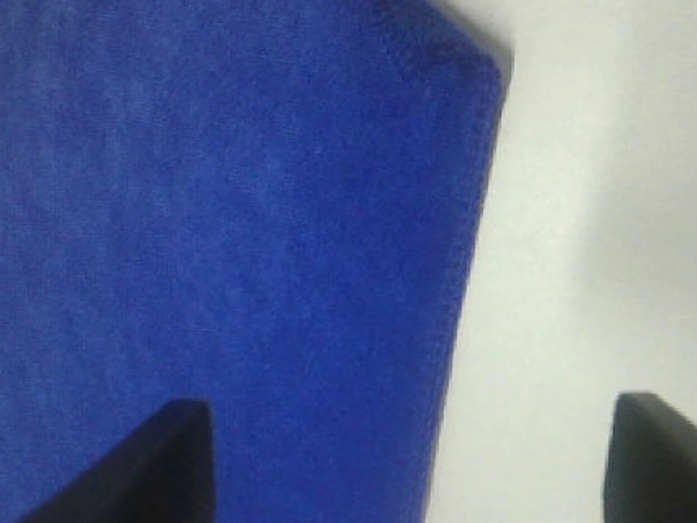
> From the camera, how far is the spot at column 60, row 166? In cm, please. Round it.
approximately 28 centimetres
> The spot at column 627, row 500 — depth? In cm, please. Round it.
approximately 11 centimetres
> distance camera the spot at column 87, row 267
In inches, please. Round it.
approximately 11 inches
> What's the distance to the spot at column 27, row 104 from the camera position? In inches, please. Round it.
approximately 11 inches
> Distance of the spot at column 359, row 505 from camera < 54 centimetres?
yes
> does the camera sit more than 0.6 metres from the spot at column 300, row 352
no
